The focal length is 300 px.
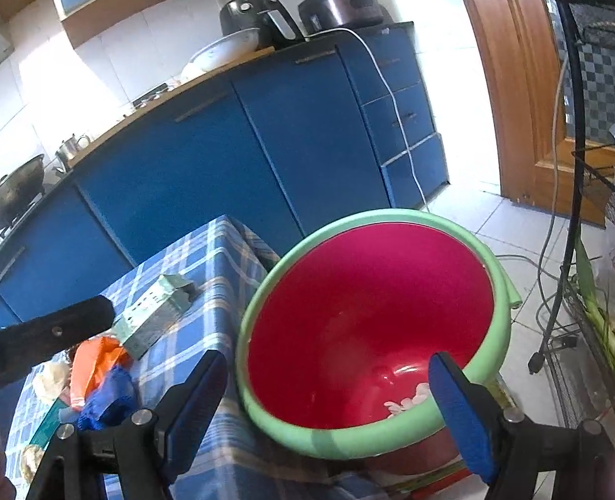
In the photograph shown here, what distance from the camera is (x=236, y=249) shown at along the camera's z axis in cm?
40.0

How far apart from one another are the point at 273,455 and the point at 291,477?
0.096 ft

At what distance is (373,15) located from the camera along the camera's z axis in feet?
2.737

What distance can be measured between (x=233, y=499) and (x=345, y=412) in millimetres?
264

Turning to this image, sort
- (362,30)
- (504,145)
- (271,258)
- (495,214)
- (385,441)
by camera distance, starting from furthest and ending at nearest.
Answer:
(495,214)
(504,145)
(362,30)
(271,258)
(385,441)

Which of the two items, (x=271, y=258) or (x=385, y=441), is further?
(x=271, y=258)

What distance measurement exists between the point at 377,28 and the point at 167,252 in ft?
3.215

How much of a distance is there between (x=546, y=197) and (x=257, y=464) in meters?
1.184

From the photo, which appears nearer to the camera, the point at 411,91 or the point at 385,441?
the point at 385,441

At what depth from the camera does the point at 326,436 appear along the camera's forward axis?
146 millimetres

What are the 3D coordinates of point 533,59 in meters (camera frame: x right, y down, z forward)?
(0.668, -0.611, 0.587)

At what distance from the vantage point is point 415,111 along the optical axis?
3.480 ft

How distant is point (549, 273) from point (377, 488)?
827 millimetres

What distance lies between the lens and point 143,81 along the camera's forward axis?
930 mm

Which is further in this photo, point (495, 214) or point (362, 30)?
point (495, 214)

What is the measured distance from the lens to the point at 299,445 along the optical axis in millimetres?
151

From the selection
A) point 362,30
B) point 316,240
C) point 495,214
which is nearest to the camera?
point 316,240

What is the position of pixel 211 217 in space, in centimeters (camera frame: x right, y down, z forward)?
(-25.7, -8.8, 77.4)

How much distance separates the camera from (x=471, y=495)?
36.4cm

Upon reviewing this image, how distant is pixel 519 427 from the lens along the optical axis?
0.181ft

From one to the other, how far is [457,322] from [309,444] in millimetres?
239

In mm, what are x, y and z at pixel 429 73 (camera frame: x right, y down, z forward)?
(473, -726, 998)

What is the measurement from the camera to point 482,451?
0.181 ft
